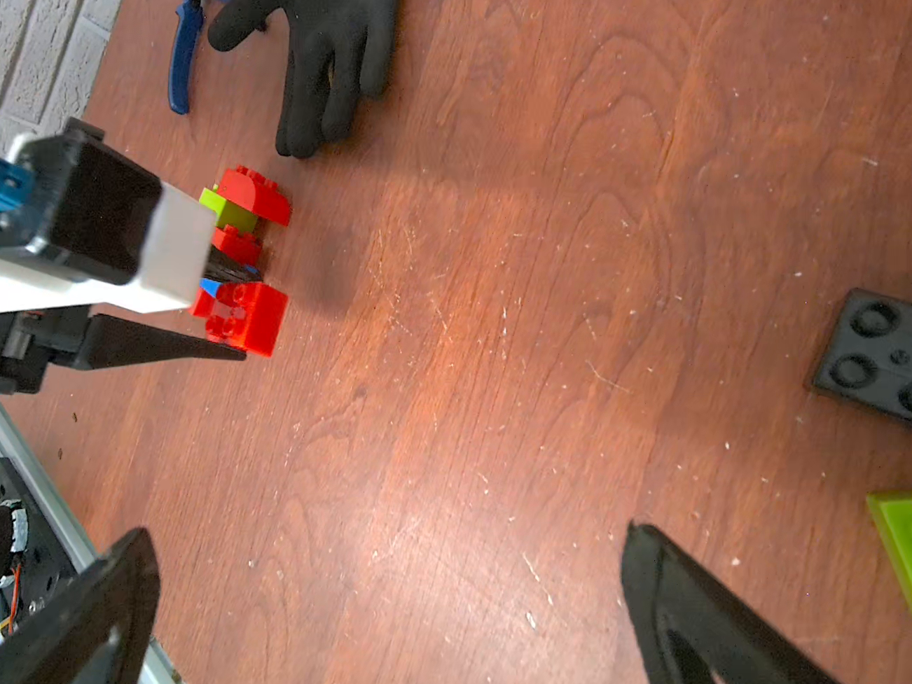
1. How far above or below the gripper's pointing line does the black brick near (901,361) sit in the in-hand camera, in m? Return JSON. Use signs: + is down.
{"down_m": -0.007}
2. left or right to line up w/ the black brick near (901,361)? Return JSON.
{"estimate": "right"}
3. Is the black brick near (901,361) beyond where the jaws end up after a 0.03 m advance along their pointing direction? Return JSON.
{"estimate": true}
